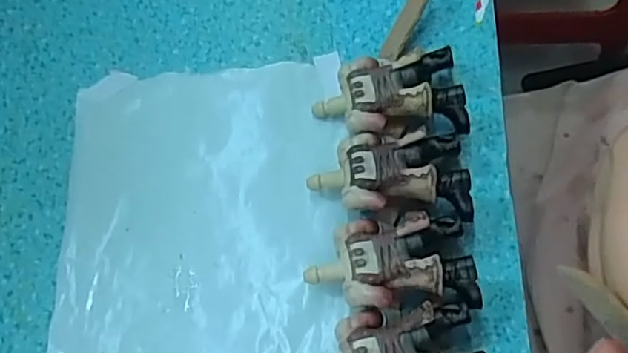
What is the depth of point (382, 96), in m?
0.234
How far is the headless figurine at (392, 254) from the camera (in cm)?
22.0
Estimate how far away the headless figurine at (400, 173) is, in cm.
23.1
